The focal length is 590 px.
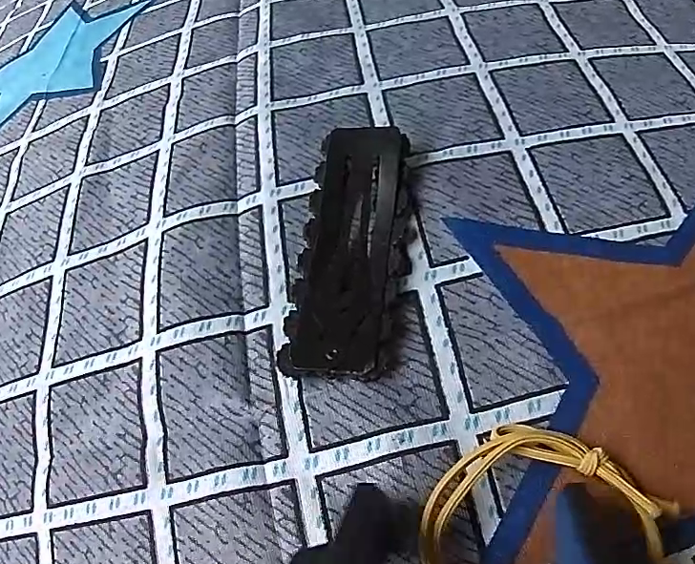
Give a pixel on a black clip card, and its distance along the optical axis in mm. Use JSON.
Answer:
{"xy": [355, 250], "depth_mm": 160}

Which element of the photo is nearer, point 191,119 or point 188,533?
point 188,533

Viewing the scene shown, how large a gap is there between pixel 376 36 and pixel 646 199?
0.127 m

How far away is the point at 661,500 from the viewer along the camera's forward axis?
111 mm

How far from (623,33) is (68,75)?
0.258 m

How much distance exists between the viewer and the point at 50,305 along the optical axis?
0.588 ft

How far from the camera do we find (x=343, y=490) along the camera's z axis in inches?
5.02

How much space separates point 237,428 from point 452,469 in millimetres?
54

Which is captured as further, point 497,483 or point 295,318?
point 295,318

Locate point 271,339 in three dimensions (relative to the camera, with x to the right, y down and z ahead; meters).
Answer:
(-0.020, 0.015, 0.154)

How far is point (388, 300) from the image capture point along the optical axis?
149 millimetres

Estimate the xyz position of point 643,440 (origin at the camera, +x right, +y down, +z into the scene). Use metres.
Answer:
(0.068, 0.036, 0.120)

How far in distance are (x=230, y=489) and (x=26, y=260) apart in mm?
123

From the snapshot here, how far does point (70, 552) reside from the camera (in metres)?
0.132

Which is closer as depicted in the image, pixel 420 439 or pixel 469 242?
pixel 420 439

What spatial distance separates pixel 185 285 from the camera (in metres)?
0.168

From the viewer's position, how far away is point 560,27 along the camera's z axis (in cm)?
21.3

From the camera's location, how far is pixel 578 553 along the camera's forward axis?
8.7 cm
